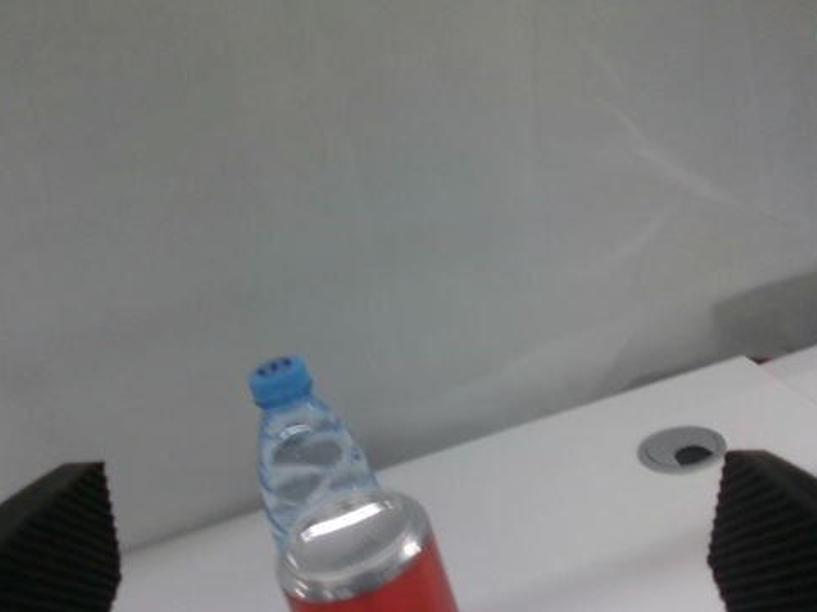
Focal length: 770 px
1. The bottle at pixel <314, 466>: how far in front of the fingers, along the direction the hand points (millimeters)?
approximately 255 mm
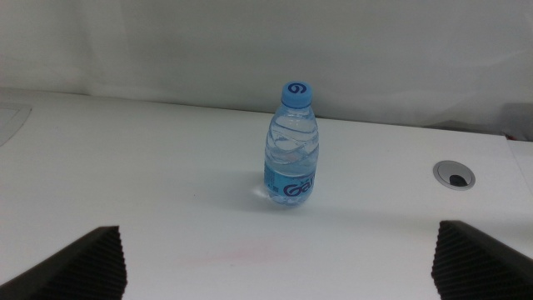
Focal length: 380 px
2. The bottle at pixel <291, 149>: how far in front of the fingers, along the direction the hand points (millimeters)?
approximately 302 mm
